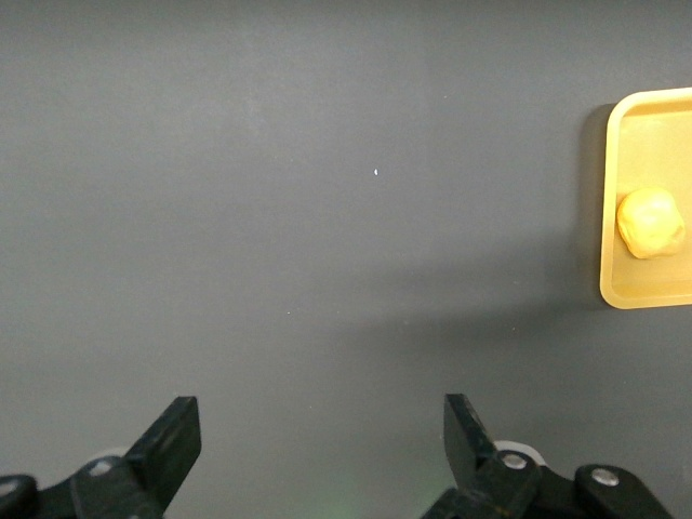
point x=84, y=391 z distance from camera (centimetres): 59.7
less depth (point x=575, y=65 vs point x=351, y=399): point x=575, y=65
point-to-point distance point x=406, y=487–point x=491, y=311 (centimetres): 29.7
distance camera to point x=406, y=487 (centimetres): 62.5
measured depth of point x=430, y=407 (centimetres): 59.7
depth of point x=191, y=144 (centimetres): 52.2
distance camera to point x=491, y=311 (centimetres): 56.5
